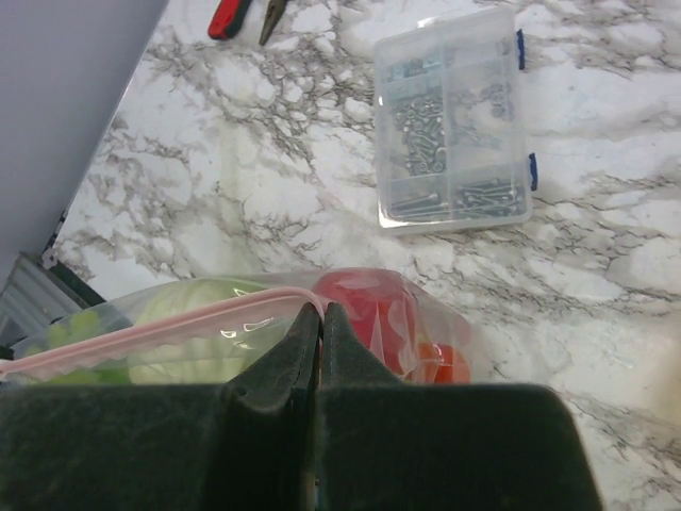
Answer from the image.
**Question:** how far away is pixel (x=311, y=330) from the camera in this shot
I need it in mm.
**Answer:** 115

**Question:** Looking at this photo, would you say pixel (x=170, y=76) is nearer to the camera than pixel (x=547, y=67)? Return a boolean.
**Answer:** false

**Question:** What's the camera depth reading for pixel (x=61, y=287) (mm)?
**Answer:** 627

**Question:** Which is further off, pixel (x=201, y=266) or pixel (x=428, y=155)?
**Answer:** pixel (x=201, y=266)

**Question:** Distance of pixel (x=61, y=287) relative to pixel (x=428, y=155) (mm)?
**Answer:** 573

